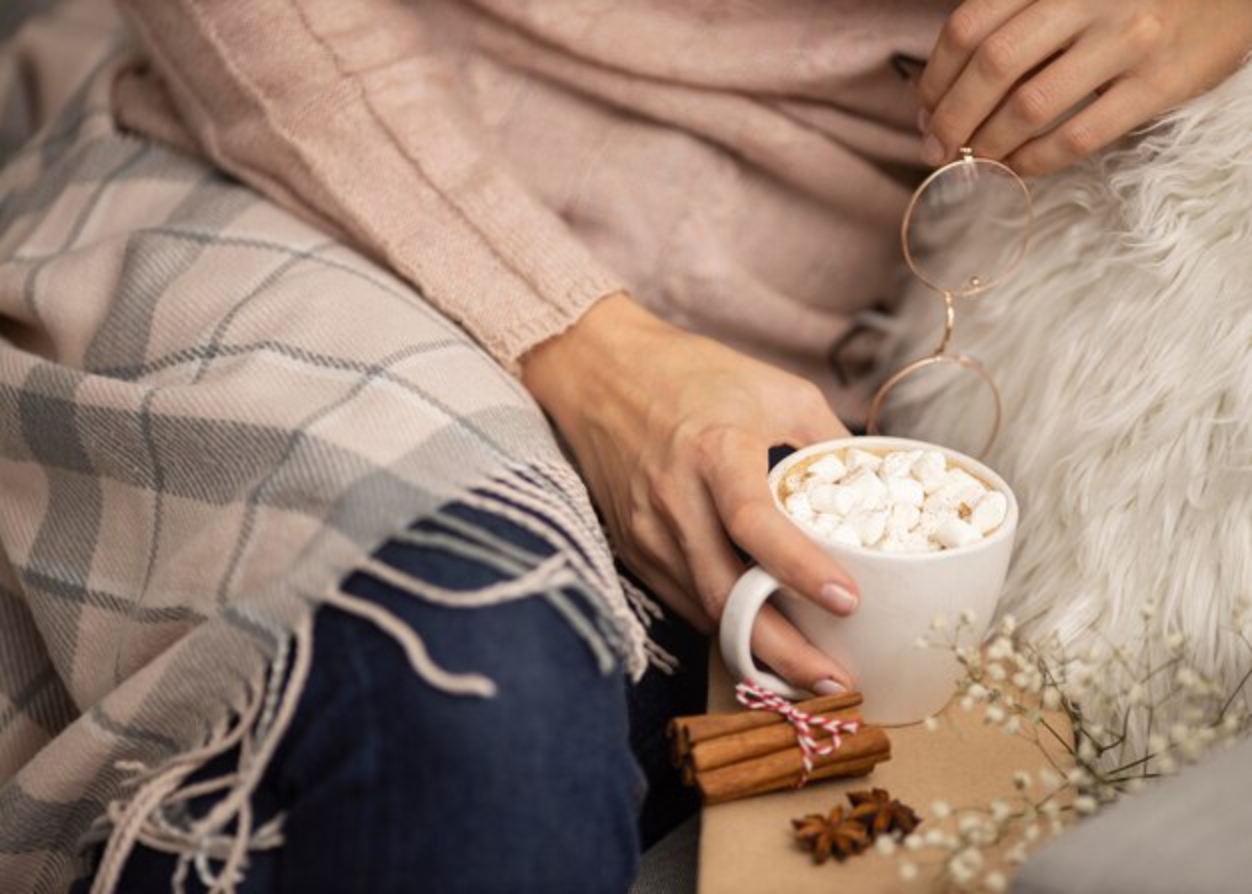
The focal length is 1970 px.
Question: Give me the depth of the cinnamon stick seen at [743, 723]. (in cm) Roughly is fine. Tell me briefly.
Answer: Its depth is about 69 cm.

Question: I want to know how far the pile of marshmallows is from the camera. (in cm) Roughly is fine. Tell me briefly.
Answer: Looks like 69 cm.

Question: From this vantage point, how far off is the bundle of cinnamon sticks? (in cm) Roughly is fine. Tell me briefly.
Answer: 68 cm or so.

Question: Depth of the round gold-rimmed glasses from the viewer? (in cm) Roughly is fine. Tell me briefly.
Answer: It's about 82 cm away.

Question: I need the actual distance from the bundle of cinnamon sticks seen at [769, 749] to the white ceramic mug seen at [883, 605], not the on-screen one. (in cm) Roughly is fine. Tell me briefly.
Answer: I get 6 cm.

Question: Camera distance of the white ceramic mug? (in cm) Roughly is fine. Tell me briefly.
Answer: Estimated at 68 cm.

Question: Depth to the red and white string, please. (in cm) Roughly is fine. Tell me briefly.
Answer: 68 cm.

